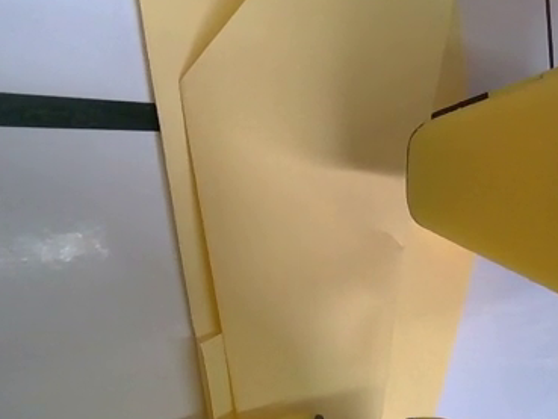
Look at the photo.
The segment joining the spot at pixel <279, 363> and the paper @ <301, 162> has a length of 3.4 centimeters.
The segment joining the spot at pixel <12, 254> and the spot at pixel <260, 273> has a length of 3.8 centimeters.
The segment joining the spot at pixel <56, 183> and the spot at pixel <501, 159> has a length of 5.7 centimeters.
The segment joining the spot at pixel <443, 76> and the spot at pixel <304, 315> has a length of 7.5 centimeters.
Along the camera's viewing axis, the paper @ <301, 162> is 10.4 centimeters out.
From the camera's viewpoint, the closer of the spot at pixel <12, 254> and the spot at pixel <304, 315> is the spot at pixel <12, 254>.
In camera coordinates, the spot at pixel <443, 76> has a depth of 14.5 centimeters.
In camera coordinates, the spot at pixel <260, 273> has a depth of 9.9 centimeters.
